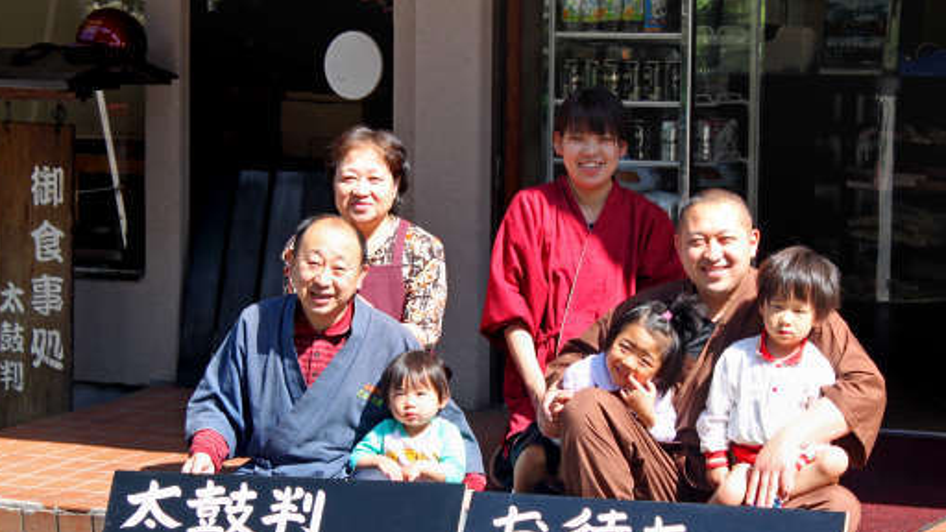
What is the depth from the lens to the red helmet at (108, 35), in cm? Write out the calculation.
Edge pixels: (78, 26), (147, 45)
True size across the line of sight ≈ 34.1 cm
Size in pixels = sqrt((147 - 78)^2 + (45 - 26)^2) = 72 px
Focal length ≈ 1770 px
Depth = focal length * true size / size in pixels = 1770 * 34.1 / 72 = 838.3 cm
